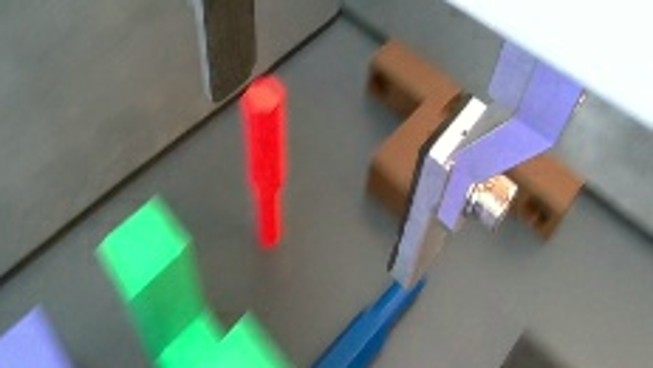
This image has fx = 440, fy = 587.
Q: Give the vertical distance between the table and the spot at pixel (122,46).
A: Its height is 6.0 cm.
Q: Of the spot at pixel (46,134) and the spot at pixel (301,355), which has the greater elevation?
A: The spot at pixel (46,134) is higher.
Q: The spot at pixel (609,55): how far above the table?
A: It's 22.8 cm up.
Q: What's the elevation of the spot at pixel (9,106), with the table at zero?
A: It's 6.4 cm up.
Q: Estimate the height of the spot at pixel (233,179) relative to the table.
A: It's 0.0 cm up.
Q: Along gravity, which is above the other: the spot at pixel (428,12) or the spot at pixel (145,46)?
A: It's the spot at pixel (145,46).
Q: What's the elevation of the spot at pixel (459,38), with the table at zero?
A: It's 2.9 cm up.
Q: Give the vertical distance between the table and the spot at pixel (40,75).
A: Its height is 6.8 cm.
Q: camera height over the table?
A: The camera is at 26.5 cm.
